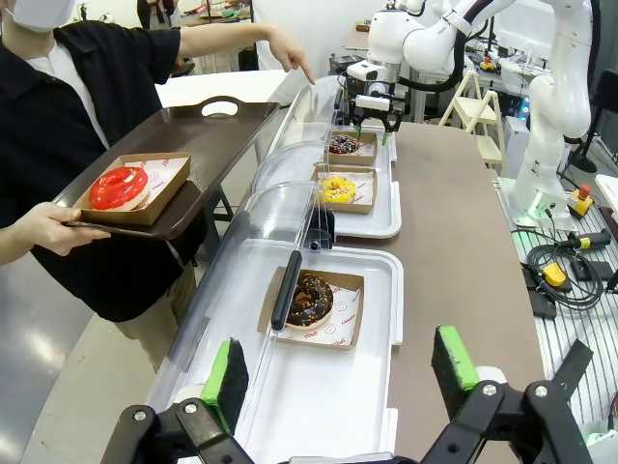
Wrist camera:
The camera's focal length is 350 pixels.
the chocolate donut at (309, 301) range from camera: 52 cm
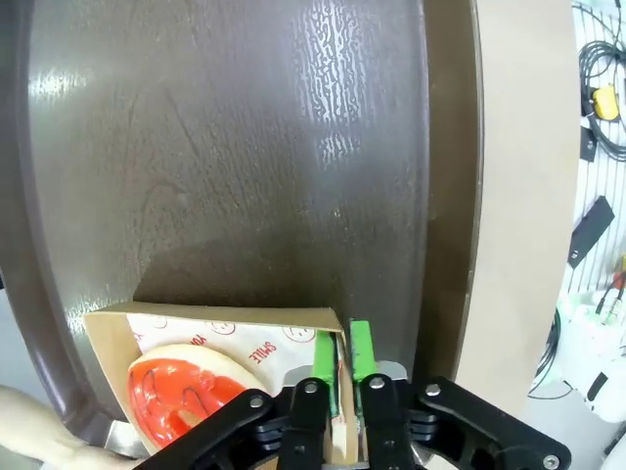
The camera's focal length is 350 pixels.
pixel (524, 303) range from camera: 44 cm
